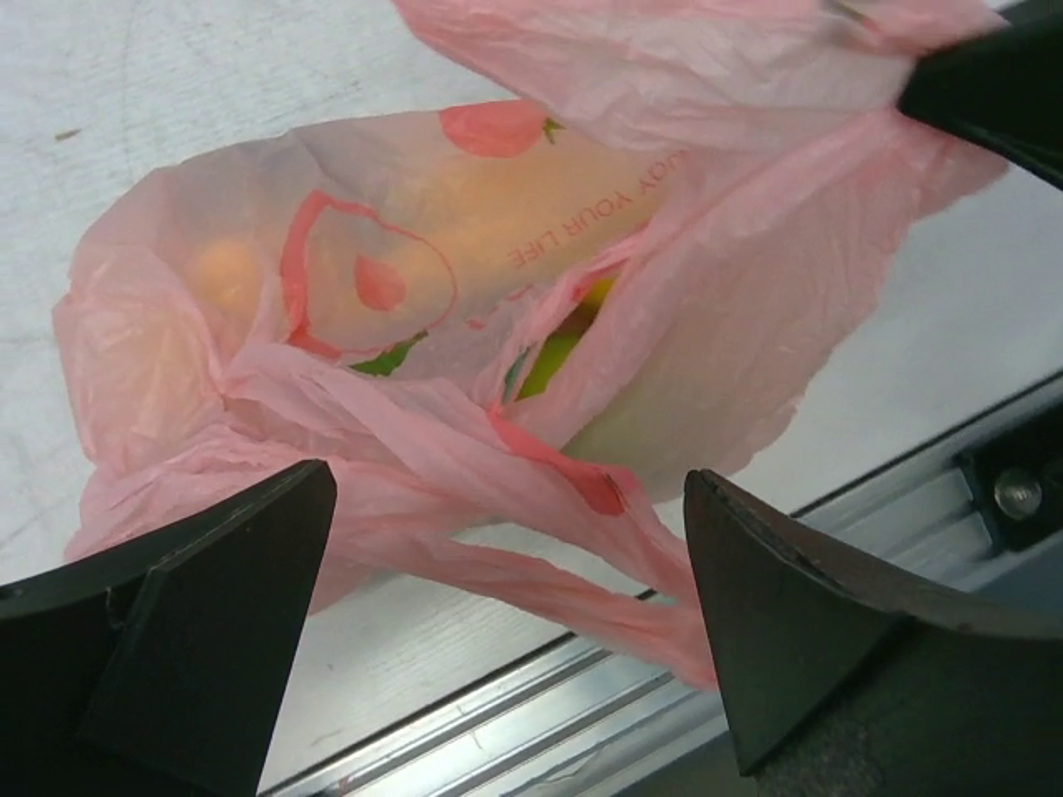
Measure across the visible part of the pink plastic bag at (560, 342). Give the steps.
True size: about 27.2 cm
Edges: (60, 342), (837, 342)
Size in pixels = 837 - 60 = 777 px
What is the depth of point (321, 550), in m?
0.144
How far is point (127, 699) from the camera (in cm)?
7.6
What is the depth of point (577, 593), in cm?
18.8
